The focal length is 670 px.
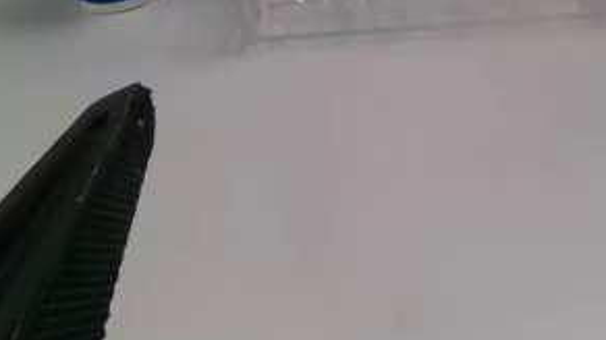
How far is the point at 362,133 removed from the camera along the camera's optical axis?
0.345 metres

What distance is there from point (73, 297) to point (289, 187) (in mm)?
236

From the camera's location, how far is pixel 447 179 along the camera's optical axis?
0.315m

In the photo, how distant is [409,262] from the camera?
0.925ft

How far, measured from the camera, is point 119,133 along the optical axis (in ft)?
0.343

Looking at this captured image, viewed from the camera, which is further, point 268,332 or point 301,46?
point 301,46

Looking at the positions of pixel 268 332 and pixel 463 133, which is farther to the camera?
pixel 463 133

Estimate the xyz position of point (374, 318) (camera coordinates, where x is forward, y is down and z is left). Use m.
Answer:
(0.264, 0.058, -0.028)

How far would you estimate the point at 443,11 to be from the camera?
0.405 metres

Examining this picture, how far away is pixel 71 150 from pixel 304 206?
0.712ft

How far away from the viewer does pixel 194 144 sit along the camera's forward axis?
13.96 inches

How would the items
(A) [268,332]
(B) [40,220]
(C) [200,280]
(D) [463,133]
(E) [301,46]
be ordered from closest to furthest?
(B) [40,220], (A) [268,332], (C) [200,280], (D) [463,133], (E) [301,46]

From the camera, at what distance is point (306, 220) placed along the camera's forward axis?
306 mm

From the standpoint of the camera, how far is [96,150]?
10.0 centimetres

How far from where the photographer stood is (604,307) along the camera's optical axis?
255 millimetres

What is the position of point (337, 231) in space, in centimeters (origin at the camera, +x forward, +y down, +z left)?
(29.9, 2.7, -1.6)

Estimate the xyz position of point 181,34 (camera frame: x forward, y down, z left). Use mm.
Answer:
(436, -88, 78)

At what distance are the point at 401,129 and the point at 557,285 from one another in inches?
4.52

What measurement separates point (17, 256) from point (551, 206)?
256mm

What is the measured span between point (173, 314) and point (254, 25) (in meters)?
0.195

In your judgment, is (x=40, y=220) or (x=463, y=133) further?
(x=463, y=133)

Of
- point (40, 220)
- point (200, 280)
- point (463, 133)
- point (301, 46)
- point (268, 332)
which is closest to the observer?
point (40, 220)

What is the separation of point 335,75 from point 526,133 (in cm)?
11.4
